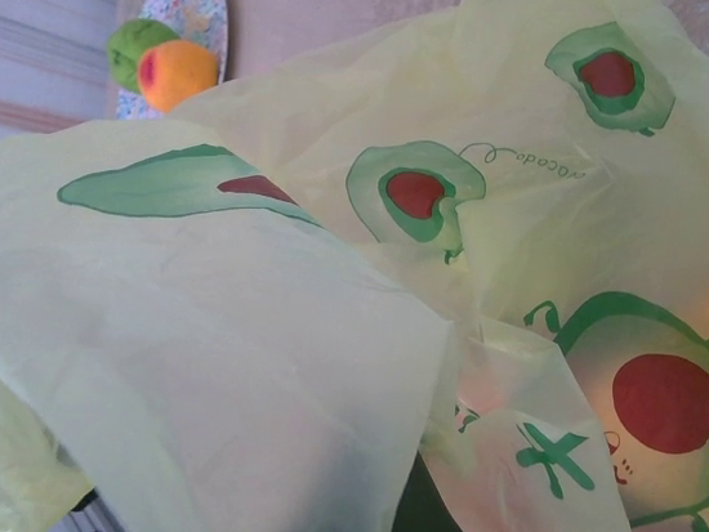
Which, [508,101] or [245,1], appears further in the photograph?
[245,1]

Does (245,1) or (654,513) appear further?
(245,1)

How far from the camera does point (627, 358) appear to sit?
0.19 metres

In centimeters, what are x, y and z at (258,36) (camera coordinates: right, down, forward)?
(-8.0, -19.1, 42.3)

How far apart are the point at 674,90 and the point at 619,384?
4.68 inches

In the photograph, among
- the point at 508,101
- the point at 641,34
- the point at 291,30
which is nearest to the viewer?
the point at 641,34

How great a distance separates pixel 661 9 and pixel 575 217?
0.291 feet

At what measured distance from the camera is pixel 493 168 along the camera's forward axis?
238mm

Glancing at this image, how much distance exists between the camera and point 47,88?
69.5 centimetres

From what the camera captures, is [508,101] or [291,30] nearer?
[508,101]

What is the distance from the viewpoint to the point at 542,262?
0.700 feet

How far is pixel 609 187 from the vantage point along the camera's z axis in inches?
8.04

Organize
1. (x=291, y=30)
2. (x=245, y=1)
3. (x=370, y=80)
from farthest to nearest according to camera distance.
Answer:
(x=245, y=1)
(x=291, y=30)
(x=370, y=80)

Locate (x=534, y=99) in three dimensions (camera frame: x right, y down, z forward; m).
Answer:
(0.084, -0.077, 0.233)

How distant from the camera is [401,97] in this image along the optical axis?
10.90 inches

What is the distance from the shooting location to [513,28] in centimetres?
23.5

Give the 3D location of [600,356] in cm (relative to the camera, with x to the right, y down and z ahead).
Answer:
(9.7, 3.6, 19.7)

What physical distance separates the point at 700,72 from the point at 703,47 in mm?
12

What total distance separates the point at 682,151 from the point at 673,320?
0.07 m

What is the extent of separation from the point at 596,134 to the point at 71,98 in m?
0.73

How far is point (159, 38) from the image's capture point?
466mm

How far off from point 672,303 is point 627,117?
7.9 cm

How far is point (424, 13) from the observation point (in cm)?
29.1
